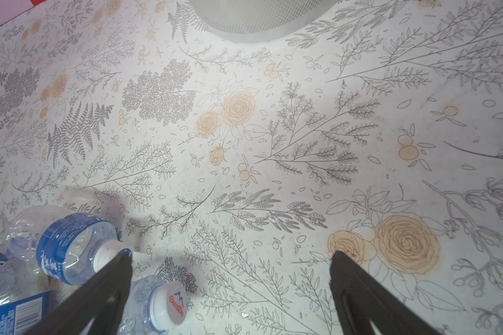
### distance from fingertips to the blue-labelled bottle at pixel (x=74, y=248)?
about 0.195m

